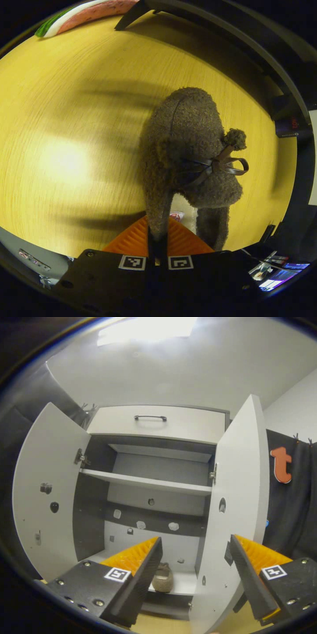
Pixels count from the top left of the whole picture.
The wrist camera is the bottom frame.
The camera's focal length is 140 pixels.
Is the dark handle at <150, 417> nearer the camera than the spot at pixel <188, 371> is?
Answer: Yes
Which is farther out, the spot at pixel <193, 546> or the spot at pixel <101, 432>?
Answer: The spot at pixel <193, 546>
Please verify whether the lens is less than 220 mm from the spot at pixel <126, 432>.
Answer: No
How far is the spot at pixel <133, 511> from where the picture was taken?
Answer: 693 mm
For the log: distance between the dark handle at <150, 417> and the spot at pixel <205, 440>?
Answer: 222 mm
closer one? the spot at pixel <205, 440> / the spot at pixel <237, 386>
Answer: The spot at pixel <205, 440>
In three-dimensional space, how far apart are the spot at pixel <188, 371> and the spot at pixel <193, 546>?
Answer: 2528 mm
